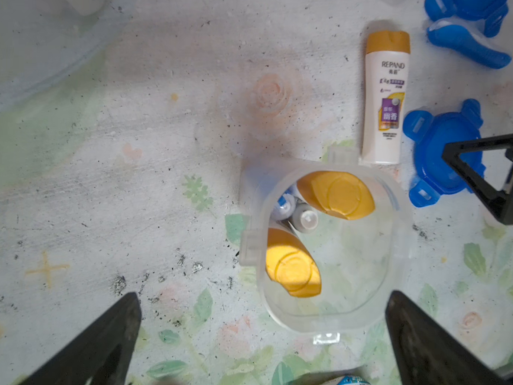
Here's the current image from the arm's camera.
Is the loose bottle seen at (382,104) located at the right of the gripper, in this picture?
Yes
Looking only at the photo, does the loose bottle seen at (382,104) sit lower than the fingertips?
No
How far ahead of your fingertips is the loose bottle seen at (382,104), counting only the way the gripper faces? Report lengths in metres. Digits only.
0.176
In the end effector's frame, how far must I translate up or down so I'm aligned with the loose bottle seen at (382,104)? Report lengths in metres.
up by 0.029
